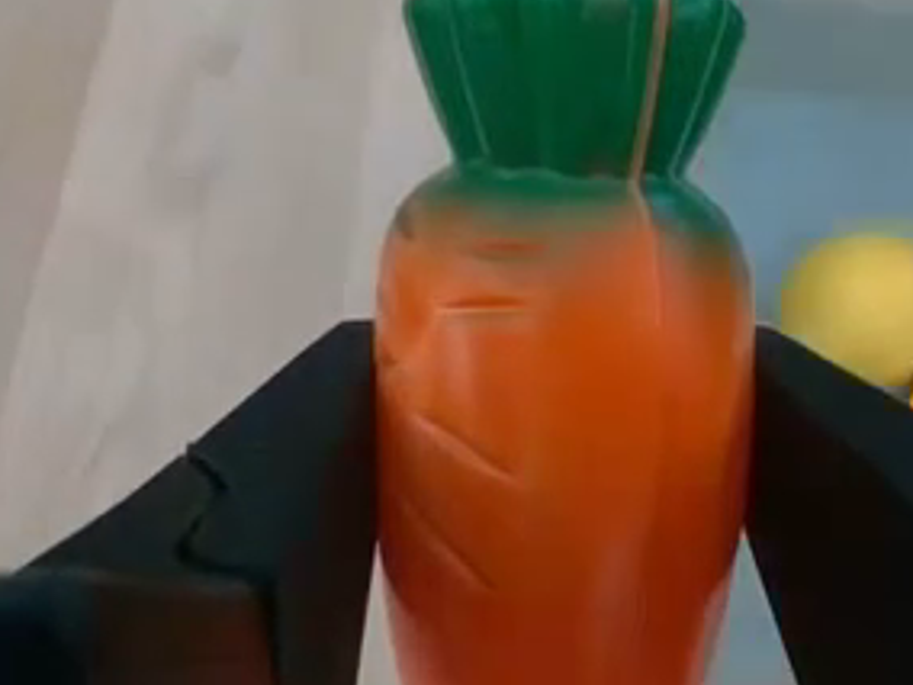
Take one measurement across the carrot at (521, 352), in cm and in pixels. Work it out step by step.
True size ≈ 3.4 cm
Opposite edges: (377, 352), (750, 352)
Apparent size = 750 - 377 = 373 px
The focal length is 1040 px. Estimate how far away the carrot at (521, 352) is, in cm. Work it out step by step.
Depth = focal length × true size / apparent size = 1040 × 3.4 / 373 = 9.5 cm
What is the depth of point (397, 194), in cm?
33.2
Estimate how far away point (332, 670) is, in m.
0.080
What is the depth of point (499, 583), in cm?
9.0
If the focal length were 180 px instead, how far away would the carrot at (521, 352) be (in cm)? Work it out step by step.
Depth = focal length × true size / apparent size = 180 × 3.4 / 373 = 1.6 cm
